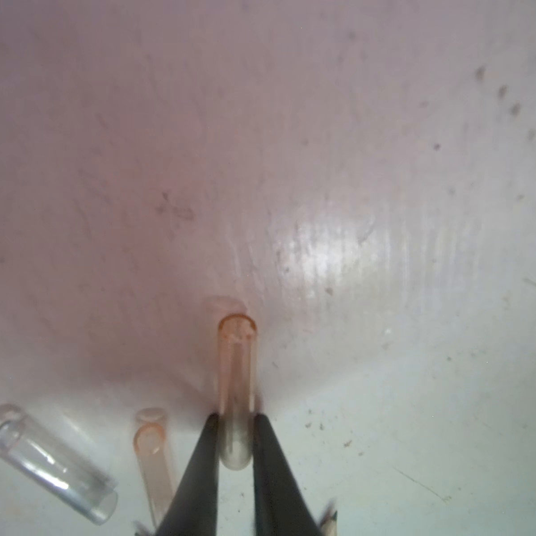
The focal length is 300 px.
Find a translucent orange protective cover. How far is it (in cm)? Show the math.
Position in the image: (237, 367)
Edge pixels: (217, 391), (255, 391)
Apparent size = 255 − 217 = 38 px
True size ≈ 1.1 cm
Depth = focal length × true size / apparent size = 300 × 1.1 / 38 = 8.7 cm
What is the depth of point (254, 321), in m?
0.079
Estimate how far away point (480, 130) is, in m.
0.060
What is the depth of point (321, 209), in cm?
6.5
